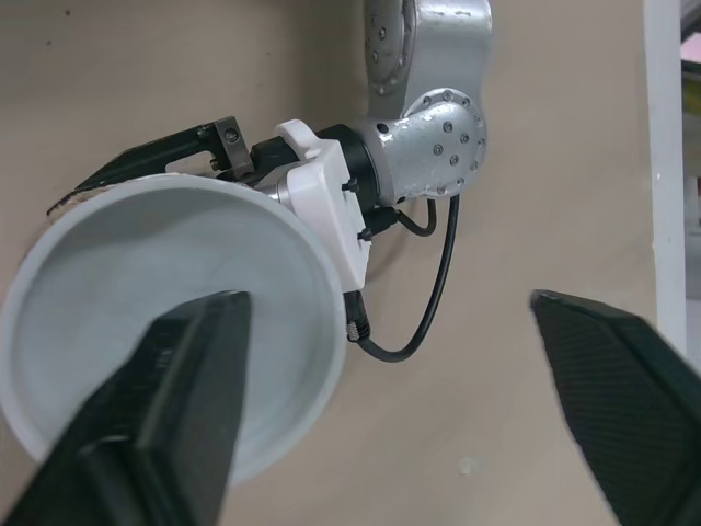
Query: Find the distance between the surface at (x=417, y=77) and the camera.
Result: It's about 20.2 centimeters away.
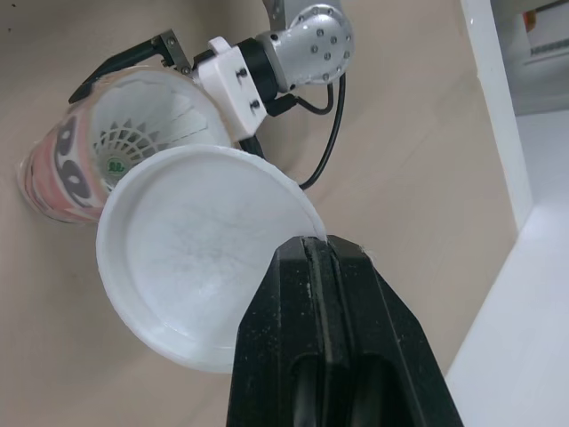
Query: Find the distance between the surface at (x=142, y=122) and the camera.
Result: It's about 18.0 centimeters away.
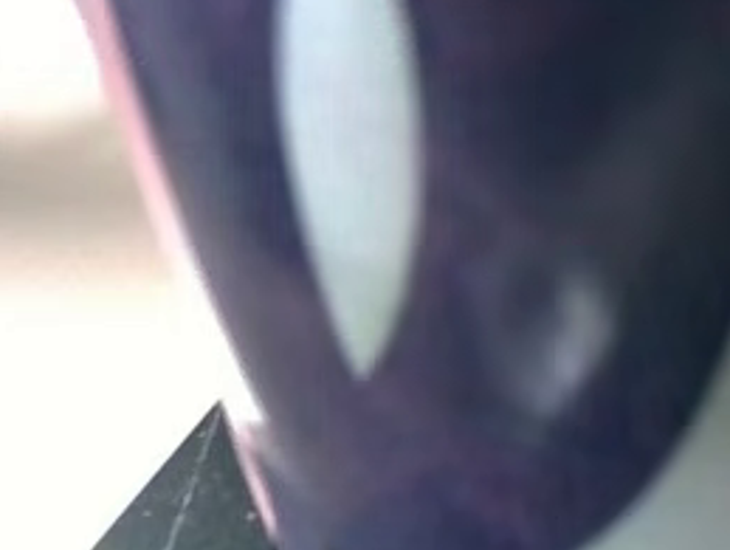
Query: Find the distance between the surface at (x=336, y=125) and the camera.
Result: It's about 4.6 centimeters away.
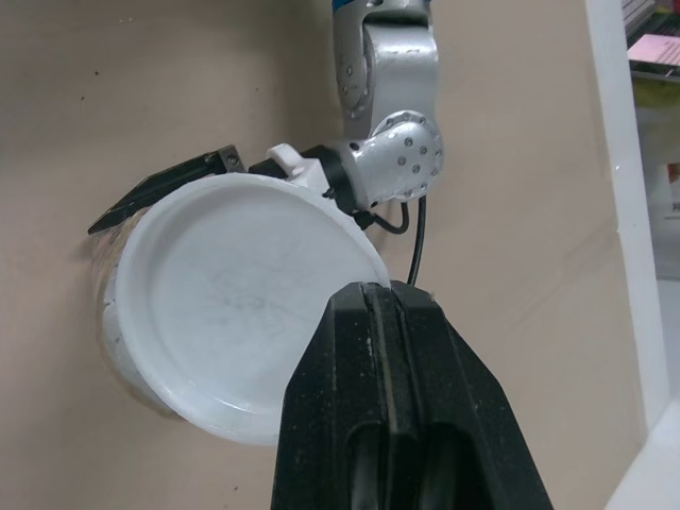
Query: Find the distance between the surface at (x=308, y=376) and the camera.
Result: It's about 6.6 centimeters away.
